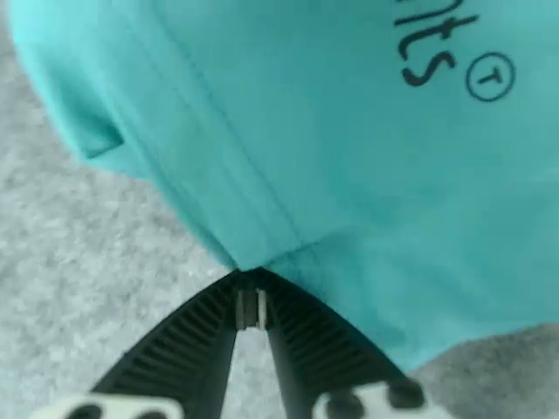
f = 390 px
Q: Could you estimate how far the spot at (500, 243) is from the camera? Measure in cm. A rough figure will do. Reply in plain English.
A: The distance between the lens and the spot at (500, 243) is 12 centimetres.
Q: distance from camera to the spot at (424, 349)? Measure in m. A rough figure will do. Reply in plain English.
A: From where the picture was taken, the spot at (424, 349) is about 0.13 metres away.
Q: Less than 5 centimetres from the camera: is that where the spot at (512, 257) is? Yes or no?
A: No
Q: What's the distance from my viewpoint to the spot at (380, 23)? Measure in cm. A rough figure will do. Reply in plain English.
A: Looking through the camera, the spot at (380, 23) is about 10 centimetres away.
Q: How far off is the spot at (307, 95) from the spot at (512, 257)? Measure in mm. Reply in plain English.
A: The spot at (512, 257) and the spot at (307, 95) sit about 77 millimetres from each other.
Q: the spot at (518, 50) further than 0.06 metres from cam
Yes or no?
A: Yes
